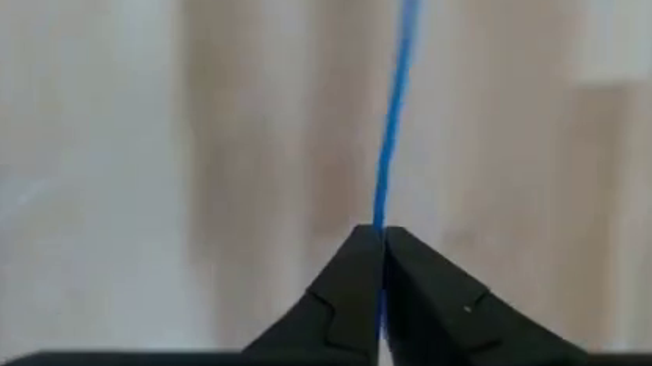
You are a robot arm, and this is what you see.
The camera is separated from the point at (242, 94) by 146mm.
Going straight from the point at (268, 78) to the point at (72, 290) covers 84mm.
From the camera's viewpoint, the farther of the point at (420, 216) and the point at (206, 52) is the point at (420, 216).
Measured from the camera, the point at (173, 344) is 157mm away.
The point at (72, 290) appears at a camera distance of 147mm.
